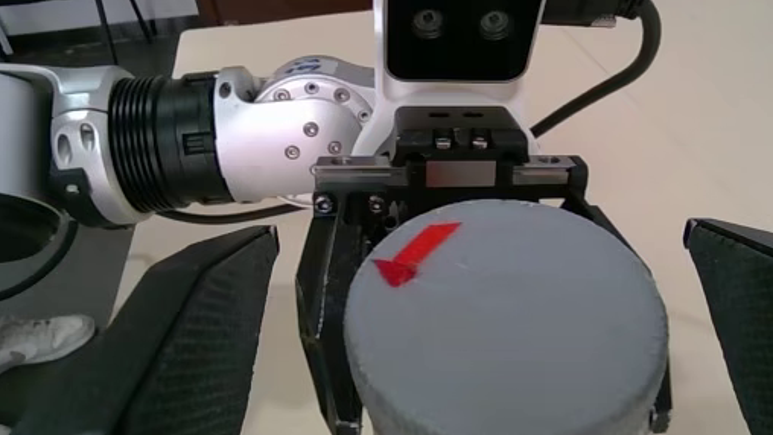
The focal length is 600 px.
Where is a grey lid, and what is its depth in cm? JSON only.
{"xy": [510, 365], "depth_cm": 7.7}
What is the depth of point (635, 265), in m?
0.095
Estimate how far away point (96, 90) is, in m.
0.237
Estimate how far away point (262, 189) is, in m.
0.261
